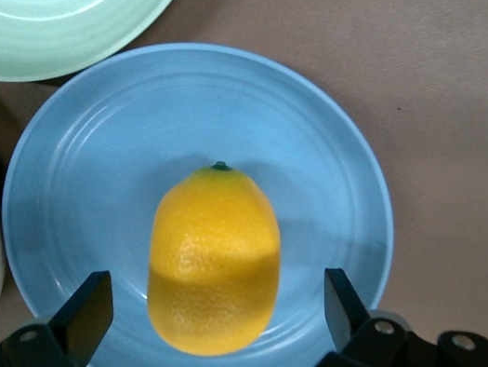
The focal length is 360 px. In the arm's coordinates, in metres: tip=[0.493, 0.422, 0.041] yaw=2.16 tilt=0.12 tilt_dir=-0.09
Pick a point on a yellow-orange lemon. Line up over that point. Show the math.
Yellow-orange lemon: at (214, 260)
Going straight down, the gripper lands at: (218, 276)
Offset right in the picture: about 0.001 m
Offset up in the picture: about 0.018 m
Picture right, in the arm's axes = (cos(yaw), sin(yaw)) = (cos(2.16), sin(2.16)) = (-0.556, 0.831)
Picture up, in the arm's axes = (-sin(yaw), cos(yaw)) = (-0.831, -0.556)
Move = offset right * picture right + offset up * picture up = 0.001 * (-0.556, 0.831) + 0.018 * (-0.831, -0.556) = (-0.016, -0.009) m
Goal = tip + move = (0.493, 0.422) + (-0.016, -0.009) = (0.477, 0.413) m
Length of the move = sqrt((-0.016)^2 + (-0.009)^2) = 0.018 m
Lined up before moving (within 0.02 m)? 0.018 < 0.02, so yes
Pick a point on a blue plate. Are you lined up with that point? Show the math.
Blue plate: at (314, 153)
Going straight down, the gripper lands at: (218, 276)
Offset right in the picture: about 0.046 m
Offset up in the picture: about 0.051 m
Picture right, in the arm's axes = (cos(yaw), sin(yaw)) = (cos(2.16), sin(2.16)) = (-0.556, 0.831)
Picture up, in the arm's axes = (-sin(yaw), cos(yaw)) = (-0.831, -0.556)
Move = offset right * picture right + offset up * picture up = 0.046 * (-0.556, 0.831) + 0.051 * (-0.831, -0.556) = (-0.068, 0.010) m
Goal = tip + move = (0.493, 0.422) + (-0.068, 0.010) = (0.425, 0.432) m
Length of the move = sqrt((-0.068)^2 + 0.010^2) = 0.069 m
Lined up (within 0.02 m)? 0.069 >= 0.02, so no
